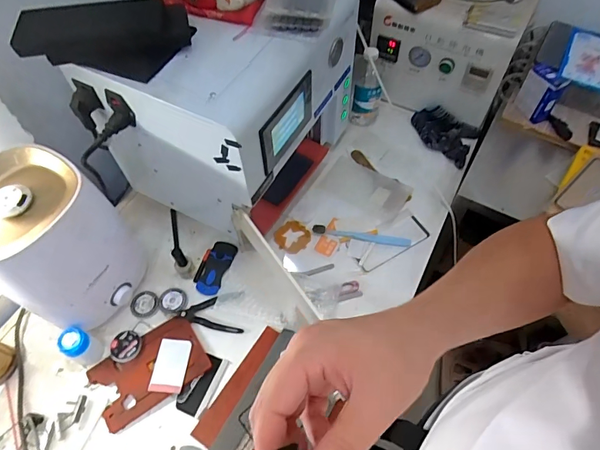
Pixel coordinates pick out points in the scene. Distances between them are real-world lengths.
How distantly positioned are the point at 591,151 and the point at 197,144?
2.332 ft

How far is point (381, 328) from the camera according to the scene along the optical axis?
0.242 m

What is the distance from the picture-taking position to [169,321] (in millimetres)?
694

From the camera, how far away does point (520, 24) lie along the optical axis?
69.8 cm

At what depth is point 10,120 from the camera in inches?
22.56

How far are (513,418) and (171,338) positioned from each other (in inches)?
20.85

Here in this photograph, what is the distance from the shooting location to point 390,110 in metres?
0.960

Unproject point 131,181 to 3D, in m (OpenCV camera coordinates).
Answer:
(-0.319, -0.082, 0.789)

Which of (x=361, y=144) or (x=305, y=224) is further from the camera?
(x=361, y=144)

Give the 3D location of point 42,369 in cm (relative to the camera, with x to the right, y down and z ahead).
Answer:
(-40.8, 22.9, 66.3)

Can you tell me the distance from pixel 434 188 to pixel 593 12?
0.495 meters

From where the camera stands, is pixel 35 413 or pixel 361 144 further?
pixel 361 144

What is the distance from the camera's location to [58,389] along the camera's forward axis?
2.127ft

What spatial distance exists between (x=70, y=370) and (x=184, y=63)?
1.665 feet

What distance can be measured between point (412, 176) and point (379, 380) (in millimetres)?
671

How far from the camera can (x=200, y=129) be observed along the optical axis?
52.1 cm

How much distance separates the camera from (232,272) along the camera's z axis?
0.740 meters

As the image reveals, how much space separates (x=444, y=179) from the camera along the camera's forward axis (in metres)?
0.831

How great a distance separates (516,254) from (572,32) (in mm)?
751

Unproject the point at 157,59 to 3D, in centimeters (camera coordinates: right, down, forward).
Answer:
(-18.3, -21.3, 53.1)

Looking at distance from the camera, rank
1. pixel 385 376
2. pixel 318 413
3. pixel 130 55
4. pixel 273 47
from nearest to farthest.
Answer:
pixel 385 376
pixel 318 413
pixel 130 55
pixel 273 47

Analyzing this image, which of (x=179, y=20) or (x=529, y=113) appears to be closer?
(x=179, y=20)

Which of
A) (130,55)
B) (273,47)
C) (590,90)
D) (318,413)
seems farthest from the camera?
(590,90)
